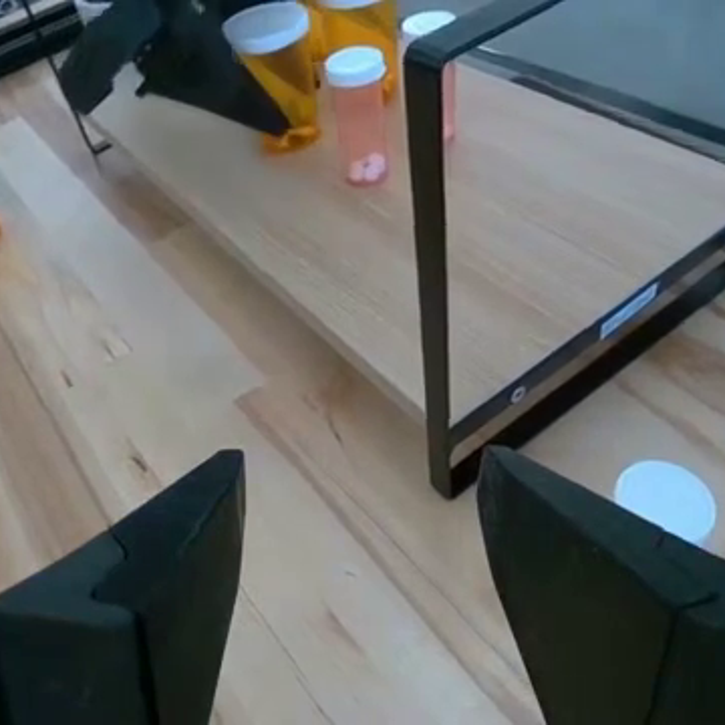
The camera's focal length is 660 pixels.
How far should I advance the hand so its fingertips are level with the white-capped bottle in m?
0.065 m
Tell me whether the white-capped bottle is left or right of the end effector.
Right
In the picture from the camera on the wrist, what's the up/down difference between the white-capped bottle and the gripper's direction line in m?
Down 0.046 m
